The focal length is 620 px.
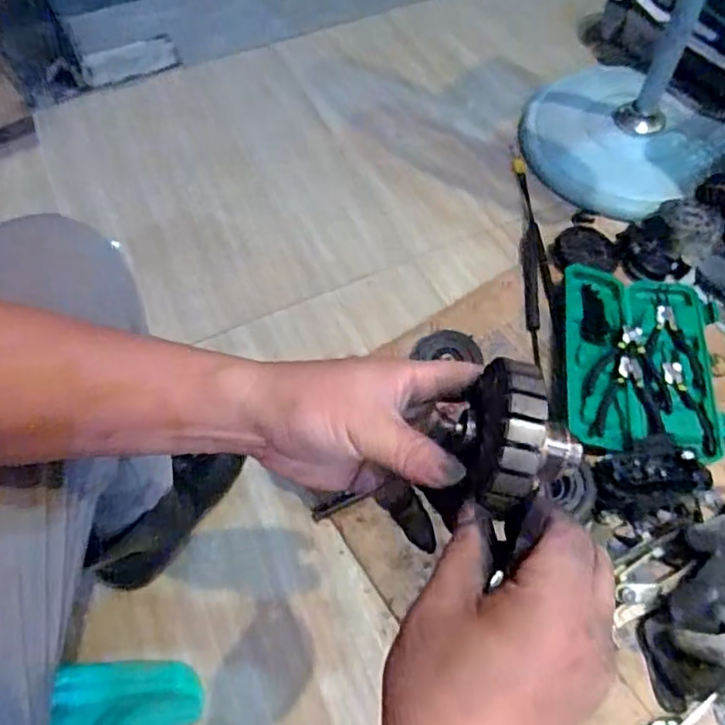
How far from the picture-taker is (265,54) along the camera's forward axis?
1313 millimetres

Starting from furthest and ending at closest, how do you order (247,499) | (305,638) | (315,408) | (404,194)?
1. (404,194)
2. (247,499)
3. (305,638)
4. (315,408)

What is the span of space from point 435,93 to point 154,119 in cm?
56.3

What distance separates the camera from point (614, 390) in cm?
85.5

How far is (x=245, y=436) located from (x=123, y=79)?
1282 mm

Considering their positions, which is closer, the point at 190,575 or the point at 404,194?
the point at 190,575

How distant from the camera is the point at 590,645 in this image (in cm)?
21.5

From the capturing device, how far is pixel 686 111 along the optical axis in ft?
3.796

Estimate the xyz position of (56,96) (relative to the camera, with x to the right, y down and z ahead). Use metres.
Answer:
(-0.622, -0.546, 1.276)

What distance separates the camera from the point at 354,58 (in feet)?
4.485

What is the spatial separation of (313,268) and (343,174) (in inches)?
8.50

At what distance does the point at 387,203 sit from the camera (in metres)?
1.112

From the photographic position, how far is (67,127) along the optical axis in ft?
4.011

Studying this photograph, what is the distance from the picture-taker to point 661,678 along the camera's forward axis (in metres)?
0.678

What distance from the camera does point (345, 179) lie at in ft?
3.770

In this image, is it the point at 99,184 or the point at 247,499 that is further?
the point at 99,184

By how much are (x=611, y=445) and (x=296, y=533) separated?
1.402 feet

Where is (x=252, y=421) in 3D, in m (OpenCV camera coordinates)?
(-0.056, 0.030, 0.320)

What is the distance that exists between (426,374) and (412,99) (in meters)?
1.029

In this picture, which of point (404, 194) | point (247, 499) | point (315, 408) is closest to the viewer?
point (315, 408)

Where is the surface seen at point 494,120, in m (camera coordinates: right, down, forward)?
(0.260, -0.477, 1.204)

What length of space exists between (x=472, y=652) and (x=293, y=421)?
0.140m

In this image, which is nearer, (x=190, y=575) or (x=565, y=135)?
(x=190, y=575)
